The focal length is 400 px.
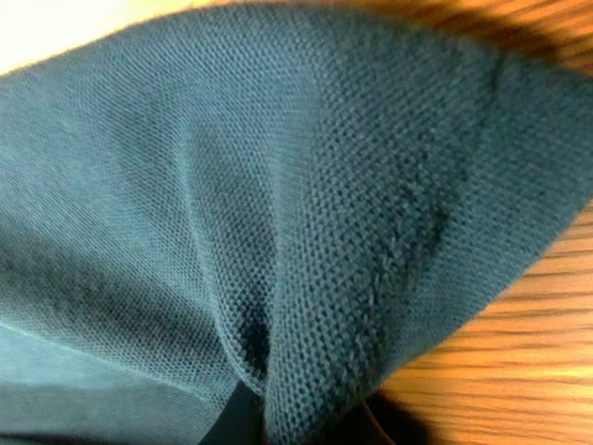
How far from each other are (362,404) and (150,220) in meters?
0.065

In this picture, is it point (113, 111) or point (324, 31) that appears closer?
point (324, 31)

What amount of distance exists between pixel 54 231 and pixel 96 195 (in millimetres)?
21

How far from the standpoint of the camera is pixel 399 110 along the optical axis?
0.066 m

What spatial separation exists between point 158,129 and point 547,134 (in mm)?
77

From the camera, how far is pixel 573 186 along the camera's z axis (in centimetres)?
6.4

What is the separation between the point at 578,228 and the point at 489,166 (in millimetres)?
23

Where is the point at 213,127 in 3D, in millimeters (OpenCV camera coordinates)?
(-18, -20, 85)

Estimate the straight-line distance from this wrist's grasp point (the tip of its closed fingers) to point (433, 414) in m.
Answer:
0.034

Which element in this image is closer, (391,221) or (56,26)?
(391,221)

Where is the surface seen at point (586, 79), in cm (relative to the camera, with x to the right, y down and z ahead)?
(4.5, -2.2, 6.1)

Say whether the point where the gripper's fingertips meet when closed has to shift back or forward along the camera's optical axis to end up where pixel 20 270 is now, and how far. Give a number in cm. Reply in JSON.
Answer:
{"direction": "forward", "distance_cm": 2.1}

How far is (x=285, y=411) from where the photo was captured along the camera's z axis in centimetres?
6.5

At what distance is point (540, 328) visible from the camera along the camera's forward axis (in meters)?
0.080

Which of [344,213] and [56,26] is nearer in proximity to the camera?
[344,213]

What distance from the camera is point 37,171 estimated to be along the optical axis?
4.27 inches

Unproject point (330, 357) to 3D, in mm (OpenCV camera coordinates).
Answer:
(6, 22, 65)

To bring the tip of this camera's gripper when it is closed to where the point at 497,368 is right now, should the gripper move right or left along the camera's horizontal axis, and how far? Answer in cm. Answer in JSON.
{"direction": "right", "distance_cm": 4.2}

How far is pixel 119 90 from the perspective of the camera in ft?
0.298

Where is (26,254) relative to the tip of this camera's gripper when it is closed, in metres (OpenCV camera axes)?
(-0.079, -0.026, 0.021)

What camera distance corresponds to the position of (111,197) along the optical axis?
10.2 cm

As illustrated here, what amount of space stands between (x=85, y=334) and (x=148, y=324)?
1.9 cm

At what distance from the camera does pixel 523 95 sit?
2.49 inches

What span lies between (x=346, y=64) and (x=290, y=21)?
0.014 metres

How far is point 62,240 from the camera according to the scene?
0.112 m
